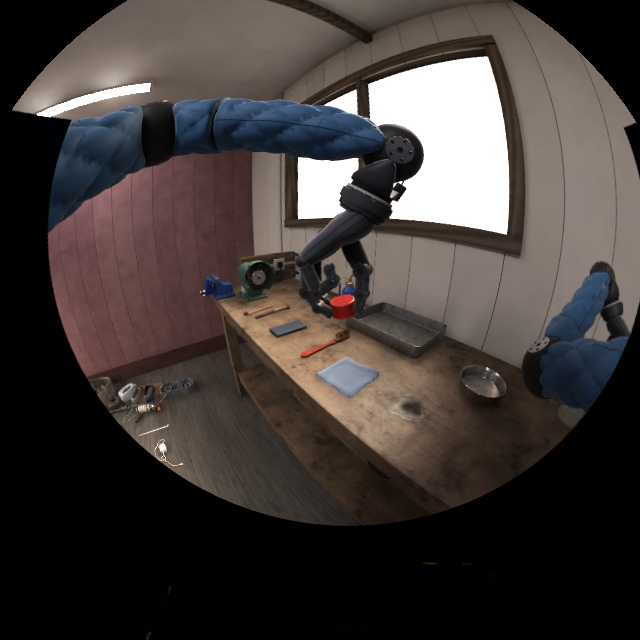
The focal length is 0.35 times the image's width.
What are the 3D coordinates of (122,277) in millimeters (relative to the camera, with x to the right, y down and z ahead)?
(-1773, -381, 1445)

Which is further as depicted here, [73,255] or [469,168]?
[73,255]

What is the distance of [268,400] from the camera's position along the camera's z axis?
1.33m

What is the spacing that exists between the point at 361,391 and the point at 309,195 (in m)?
1.37

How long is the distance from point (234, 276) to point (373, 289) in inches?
62.68

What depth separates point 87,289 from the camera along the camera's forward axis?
1228 mm

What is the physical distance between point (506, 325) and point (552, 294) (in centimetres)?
21.8

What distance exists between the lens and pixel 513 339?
607 millimetres

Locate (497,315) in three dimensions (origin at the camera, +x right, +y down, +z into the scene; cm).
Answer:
(65.1, -1.7, 64.7)

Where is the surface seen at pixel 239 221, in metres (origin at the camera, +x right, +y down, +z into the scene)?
(-0.803, -0.983, 2.001)

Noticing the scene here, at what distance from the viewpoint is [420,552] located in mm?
22

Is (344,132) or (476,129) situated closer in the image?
(344,132)

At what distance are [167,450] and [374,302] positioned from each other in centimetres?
163.4

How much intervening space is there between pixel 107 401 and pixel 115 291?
1.00 m

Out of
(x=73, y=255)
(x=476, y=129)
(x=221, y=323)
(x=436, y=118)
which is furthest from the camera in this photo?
(x=221, y=323)

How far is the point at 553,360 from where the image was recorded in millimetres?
170

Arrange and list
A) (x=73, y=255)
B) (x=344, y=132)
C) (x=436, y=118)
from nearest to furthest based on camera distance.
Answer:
(x=344, y=132)
(x=436, y=118)
(x=73, y=255)

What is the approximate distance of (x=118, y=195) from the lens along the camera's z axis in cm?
116.4

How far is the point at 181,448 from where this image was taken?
113.9cm

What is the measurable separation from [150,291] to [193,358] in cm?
85.3

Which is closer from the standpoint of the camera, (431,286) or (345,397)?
(345,397)

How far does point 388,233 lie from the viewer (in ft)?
3.12

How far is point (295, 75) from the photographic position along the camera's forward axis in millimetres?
930
